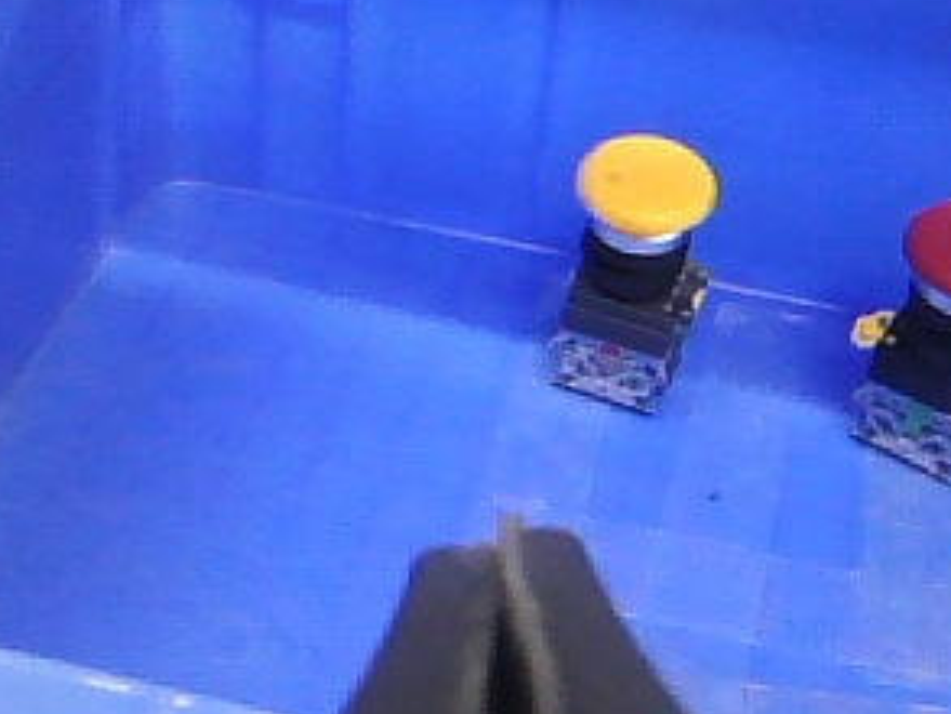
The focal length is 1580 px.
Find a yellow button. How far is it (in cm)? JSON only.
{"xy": [650, 186], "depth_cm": 42.0}
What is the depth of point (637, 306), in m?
0.438
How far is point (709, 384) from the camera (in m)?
0.470
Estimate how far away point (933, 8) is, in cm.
42.9
